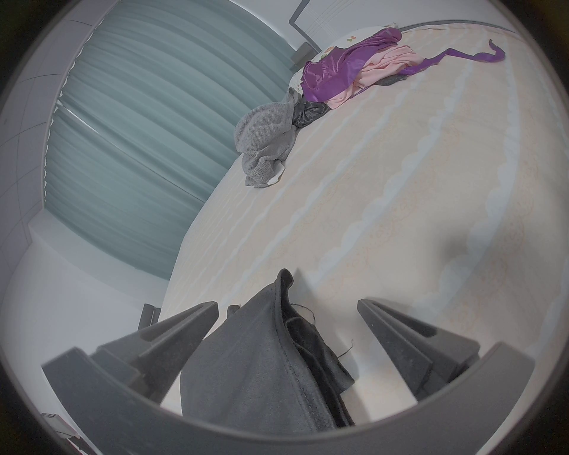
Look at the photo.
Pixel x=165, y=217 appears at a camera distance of 148.6 cm.
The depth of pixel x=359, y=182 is 13.9 cm.
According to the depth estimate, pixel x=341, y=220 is 13.6 cm from the camera.
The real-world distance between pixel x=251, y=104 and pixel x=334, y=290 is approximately 155.6 cm.
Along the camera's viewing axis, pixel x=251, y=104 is 111.9 cm out.
